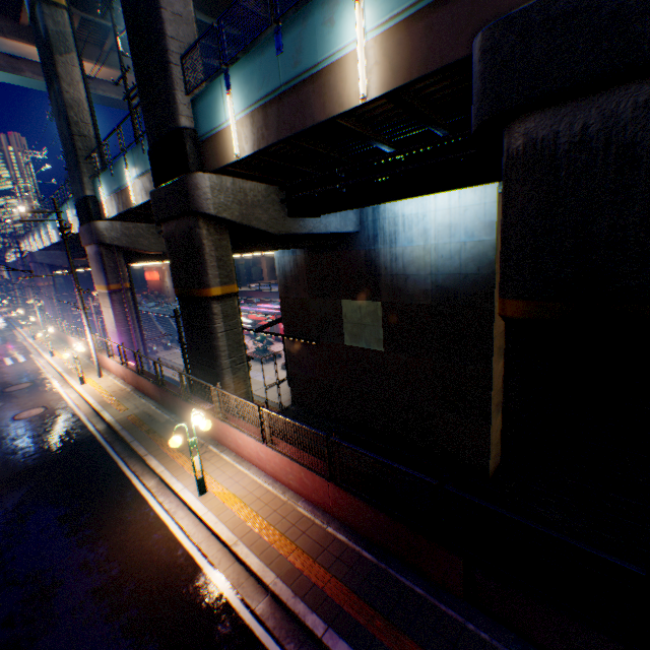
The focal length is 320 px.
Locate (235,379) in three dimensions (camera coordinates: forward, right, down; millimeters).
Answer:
(14195, -3926, 2373)

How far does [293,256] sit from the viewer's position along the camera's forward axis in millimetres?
22953

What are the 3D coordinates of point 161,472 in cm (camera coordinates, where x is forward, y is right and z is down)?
(996, -500, 453)

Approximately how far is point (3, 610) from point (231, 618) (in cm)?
471

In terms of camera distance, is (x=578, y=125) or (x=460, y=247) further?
(x=460, y=247)

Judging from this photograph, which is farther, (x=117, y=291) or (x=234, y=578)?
(x=117, y=291)

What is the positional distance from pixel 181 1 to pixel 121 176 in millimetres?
9523

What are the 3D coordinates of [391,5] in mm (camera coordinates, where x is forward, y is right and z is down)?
(6434, 1317, -6323)

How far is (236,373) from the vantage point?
14211 millimetres

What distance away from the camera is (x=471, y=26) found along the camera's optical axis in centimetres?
566

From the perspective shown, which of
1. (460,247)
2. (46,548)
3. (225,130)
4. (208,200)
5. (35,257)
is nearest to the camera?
(46,548)

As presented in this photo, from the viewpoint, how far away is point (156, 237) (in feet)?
77.6

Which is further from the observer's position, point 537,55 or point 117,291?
point 117,291

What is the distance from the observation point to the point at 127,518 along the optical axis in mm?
8555

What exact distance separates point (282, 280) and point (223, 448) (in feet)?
50.3

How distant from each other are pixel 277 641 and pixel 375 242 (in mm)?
16509

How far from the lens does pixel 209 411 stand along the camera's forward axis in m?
11.1

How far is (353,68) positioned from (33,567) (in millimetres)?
13412

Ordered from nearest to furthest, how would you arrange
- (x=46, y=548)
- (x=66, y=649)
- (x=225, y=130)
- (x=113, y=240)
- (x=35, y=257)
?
(x=66, y=649) → (x=46, y=548) → (x=225, y=130) → (x=113, y=240) → (x=35, y=257)

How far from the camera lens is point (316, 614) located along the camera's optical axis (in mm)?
5703

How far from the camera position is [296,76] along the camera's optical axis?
27.6ft

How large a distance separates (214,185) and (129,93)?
9218mm

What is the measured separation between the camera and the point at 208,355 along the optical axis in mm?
14023
